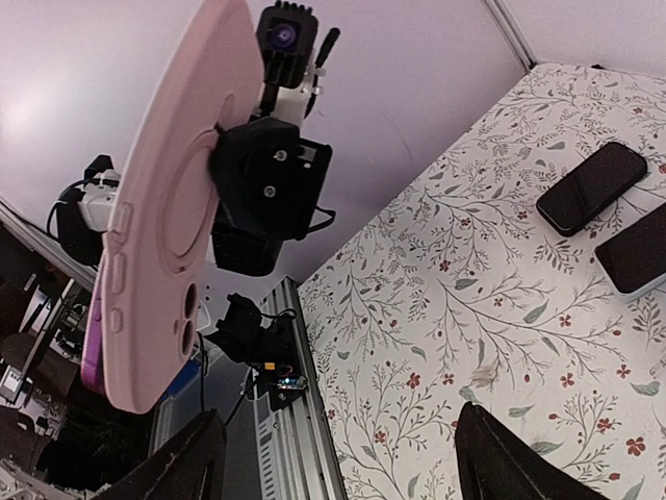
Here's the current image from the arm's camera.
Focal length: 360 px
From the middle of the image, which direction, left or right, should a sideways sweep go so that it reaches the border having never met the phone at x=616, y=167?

Left.

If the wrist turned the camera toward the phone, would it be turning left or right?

Right.

